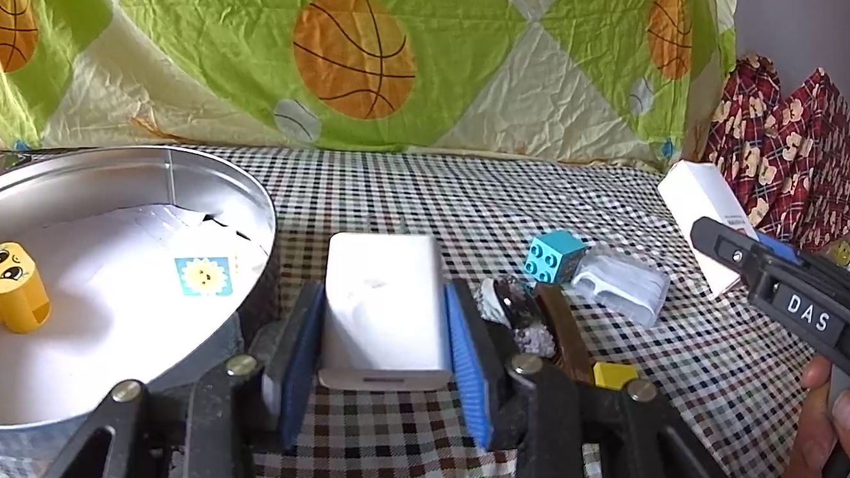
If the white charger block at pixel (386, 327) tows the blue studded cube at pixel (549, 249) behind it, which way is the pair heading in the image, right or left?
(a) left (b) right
(a)
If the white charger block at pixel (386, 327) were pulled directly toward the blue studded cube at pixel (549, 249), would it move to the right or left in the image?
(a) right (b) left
(a)
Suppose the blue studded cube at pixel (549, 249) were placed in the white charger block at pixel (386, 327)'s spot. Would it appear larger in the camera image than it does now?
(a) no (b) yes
(b)
